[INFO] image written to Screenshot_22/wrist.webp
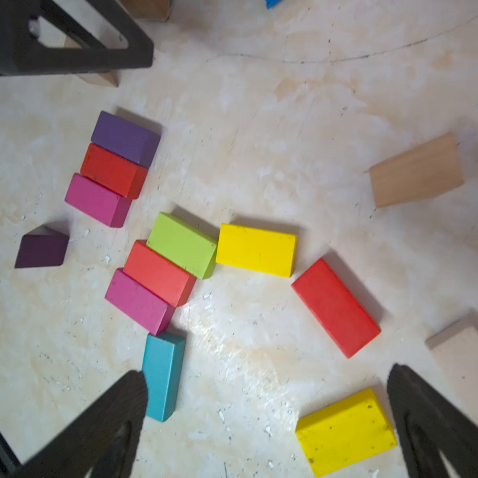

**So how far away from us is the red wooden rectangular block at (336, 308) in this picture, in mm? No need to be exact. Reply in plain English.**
Seen from the camera, the red wooden rectangular block at (336, 308) lies at a depth of 188 mm.

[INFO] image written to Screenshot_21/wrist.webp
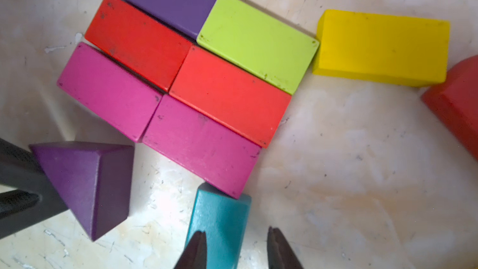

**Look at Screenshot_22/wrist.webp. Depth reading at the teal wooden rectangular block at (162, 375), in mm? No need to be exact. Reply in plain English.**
The range from the camera to the teal wooden rectangular block at (162, 375) is 220 mm.

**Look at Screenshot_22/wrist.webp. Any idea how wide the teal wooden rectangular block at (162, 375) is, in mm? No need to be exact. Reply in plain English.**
The teal wooden rectangular block at (162, 375) is approximately 32 mm in width.

